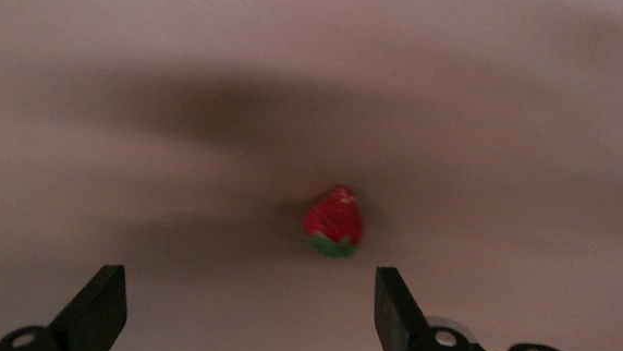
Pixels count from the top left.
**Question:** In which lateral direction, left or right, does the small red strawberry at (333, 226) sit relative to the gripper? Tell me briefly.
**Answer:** Right, that's it.

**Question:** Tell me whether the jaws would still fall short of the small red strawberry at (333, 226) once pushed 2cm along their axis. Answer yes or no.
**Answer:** yes

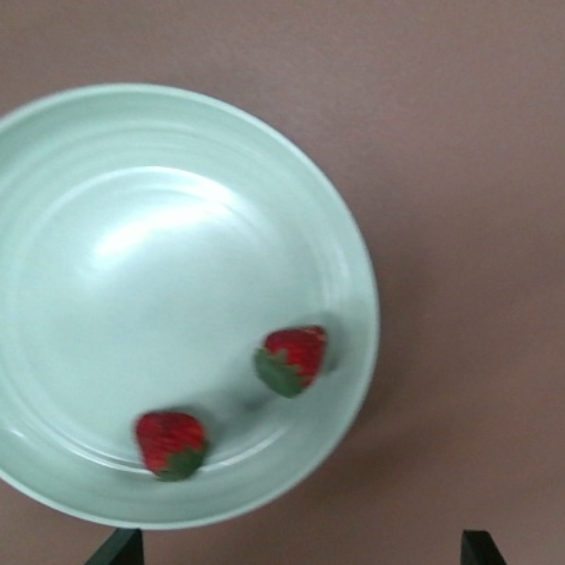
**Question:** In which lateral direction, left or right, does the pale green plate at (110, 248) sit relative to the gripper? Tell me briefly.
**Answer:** Left, that's it.

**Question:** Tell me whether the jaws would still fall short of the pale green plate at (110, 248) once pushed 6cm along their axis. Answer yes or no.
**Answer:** yes

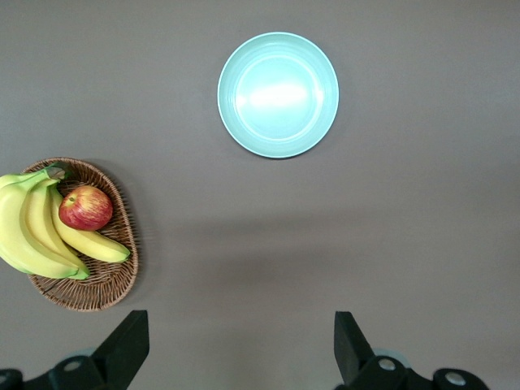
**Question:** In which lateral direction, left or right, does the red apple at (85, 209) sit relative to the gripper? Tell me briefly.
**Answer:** Left, that's it.

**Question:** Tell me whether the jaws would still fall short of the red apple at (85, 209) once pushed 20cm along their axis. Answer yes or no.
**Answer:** yes

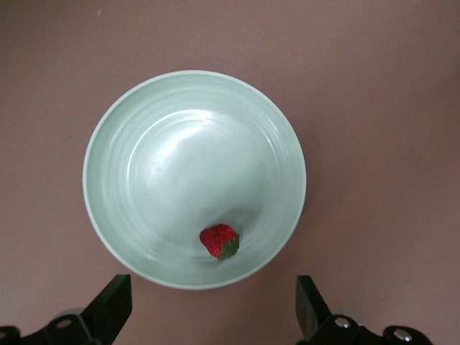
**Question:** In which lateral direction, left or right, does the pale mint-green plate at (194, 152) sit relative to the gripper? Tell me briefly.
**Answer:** Left, that's it.

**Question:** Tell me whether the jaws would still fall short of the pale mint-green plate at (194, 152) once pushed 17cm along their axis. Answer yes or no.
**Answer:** no

